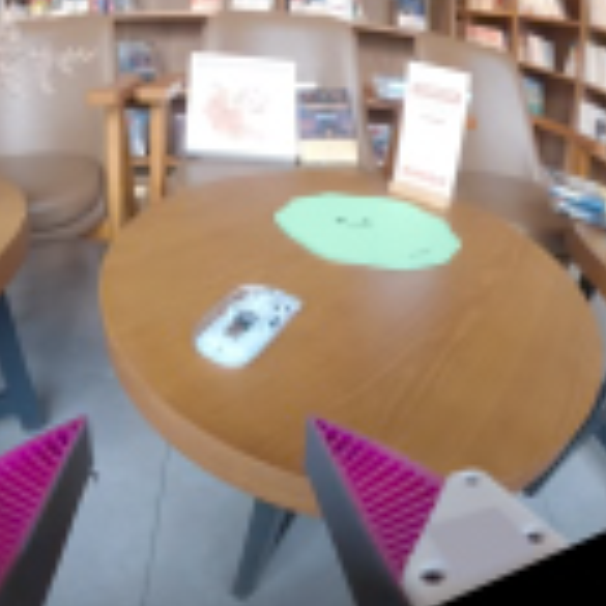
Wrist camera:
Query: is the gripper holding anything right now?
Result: no, its jaws are open and empty.
Query: Can you tell how far the spot at (479, 339) is from the camera? (in cm) Roughly is fine. Write numbers in words.
Result: forty-two centimetres
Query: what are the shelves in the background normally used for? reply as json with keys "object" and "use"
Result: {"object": "shelves", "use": "storing and displaying books"}
Query: So how far away from us is the surface at (432, 240) in this picture? (in cm) Roughly is fine. Write numbers in words.
Result: fifty-nine centimetres
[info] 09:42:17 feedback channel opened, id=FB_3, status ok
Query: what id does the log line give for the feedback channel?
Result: FB_3
Query: Please report the distance between the lens and the round green mat at (370, 230). (in cm) Roughly is fine. Write numbers in words.
Result: fifty-nine centimetres
Query: Tell me how far into the scene the surface at (432, 199) sits, measured from the camera. (in cm) Roughly is fine. Write numbers in words.
Result: seventy-one centimetres
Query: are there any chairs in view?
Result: yes, there are
